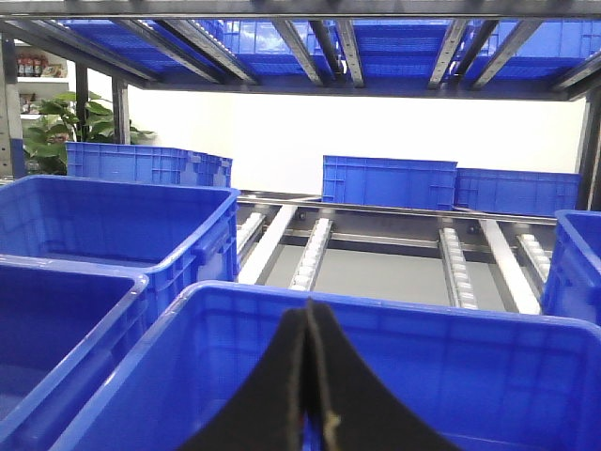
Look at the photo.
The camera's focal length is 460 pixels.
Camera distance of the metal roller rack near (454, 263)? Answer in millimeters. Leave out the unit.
950
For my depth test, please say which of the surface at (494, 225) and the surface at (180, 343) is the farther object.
surface at (494, 225)
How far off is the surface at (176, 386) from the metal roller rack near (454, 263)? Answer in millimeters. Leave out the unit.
654
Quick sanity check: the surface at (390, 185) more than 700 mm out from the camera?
yes
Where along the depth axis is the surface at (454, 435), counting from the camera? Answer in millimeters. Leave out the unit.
518
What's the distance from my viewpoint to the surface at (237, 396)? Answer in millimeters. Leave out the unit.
76
